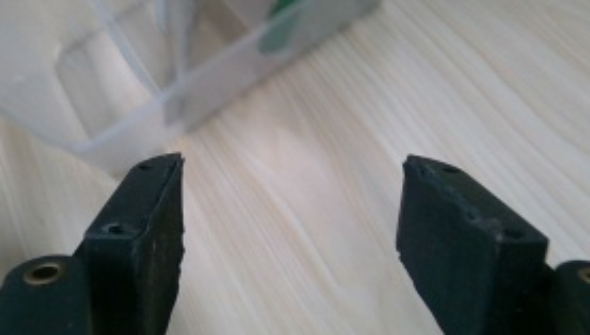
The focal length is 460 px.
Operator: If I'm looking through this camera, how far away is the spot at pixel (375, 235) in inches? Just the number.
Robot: 9.5
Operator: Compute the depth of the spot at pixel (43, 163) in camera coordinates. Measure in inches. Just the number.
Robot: 11.3
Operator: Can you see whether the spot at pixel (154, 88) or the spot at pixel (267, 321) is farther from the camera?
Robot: spot at pixel (154, 88)
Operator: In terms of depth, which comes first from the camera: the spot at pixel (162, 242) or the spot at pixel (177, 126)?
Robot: spot at pixel (162, 242)
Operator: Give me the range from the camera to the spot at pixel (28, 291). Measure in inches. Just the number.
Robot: 2.3
